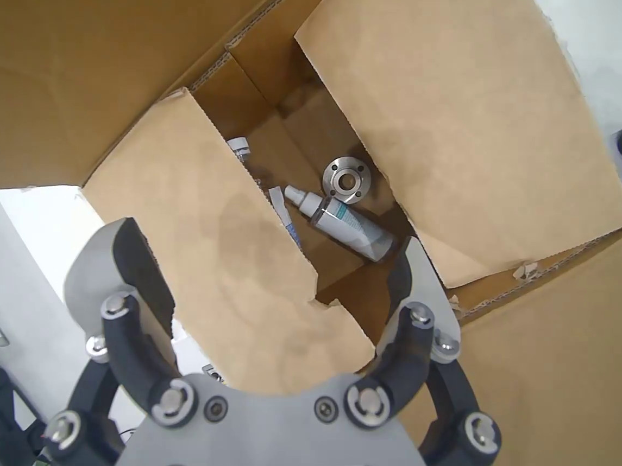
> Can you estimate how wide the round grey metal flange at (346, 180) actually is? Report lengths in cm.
5.6 cm
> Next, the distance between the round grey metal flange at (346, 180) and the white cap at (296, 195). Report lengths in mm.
59 mm
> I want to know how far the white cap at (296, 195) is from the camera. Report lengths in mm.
302 mm
